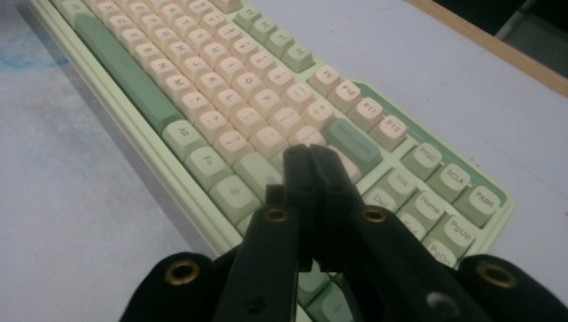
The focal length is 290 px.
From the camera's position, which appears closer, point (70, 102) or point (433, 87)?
point (70, 102)

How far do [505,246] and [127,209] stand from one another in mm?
240

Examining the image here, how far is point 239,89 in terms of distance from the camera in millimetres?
191

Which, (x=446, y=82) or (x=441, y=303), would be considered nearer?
(x=441, y=303)

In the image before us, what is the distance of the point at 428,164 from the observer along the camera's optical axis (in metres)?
0.170

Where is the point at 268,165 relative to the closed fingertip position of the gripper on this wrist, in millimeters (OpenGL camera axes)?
(-17, 4, -47)

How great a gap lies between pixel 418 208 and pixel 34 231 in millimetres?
200

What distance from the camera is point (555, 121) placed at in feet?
0.934

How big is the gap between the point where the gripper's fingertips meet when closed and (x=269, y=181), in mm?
44

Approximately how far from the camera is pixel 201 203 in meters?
0.149

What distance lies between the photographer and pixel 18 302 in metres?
0.130

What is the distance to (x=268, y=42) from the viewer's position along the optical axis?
0.216m

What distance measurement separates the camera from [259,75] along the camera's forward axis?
199 mm

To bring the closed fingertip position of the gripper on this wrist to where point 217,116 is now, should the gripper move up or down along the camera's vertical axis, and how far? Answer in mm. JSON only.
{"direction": "up", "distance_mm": 33}

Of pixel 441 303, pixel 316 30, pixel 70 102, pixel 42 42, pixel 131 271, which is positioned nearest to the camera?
pixel 441 303

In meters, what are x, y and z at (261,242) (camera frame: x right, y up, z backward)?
(-0.005, -0.017, -0.062)

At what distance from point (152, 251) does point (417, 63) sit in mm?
294

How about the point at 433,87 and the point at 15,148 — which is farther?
the point at 433,87

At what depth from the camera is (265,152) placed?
16.6 centimetres

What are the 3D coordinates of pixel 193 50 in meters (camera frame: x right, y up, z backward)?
(-0.064, 0.079, -0.208)

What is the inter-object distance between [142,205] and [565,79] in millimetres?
499

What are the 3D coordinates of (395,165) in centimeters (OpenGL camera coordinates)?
(6.8, -0.3, -17.7)

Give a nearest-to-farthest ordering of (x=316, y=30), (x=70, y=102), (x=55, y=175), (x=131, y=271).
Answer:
(x=131, y=271), (x=55, y=175), (x=70, y=102), (x=316, y=30)

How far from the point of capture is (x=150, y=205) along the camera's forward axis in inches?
6.51

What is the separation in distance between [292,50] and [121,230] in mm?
159

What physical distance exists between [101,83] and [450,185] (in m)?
0.222

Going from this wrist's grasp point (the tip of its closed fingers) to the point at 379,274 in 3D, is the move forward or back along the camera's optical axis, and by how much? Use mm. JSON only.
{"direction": "back", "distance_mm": 55}
